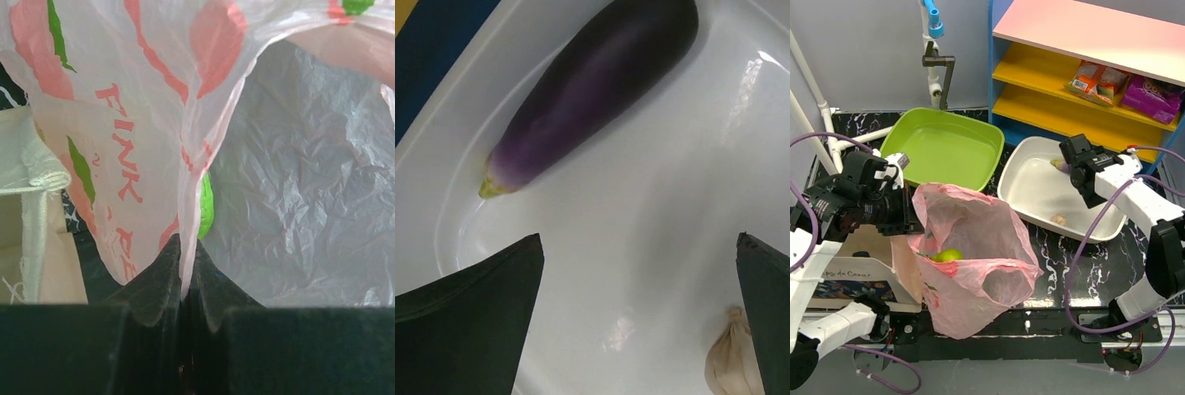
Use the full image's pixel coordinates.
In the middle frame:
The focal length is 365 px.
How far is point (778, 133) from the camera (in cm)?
21.7
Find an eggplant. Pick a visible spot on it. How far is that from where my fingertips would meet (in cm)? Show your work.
Where the fingertips would meet: pixel (639, 244), depth: about 14.9 cm
Eggplant: pixel (590, 86), depth: about 20.7 cm
Forward = object depth - fingertip depth = 20.7 - 14.9 = 5.8 cm
Right of the fingertips: about -2.8 cm
Down from the fingertips: about -8.3 cm
Straight-line distance = sqrt(forward^2 + right^2 + down^2) = sqrt(5.8^2 + (-2.8)^2 + (-8.3)^2) = 10.5 cm
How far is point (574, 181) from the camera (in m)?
0.27
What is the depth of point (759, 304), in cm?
12.3
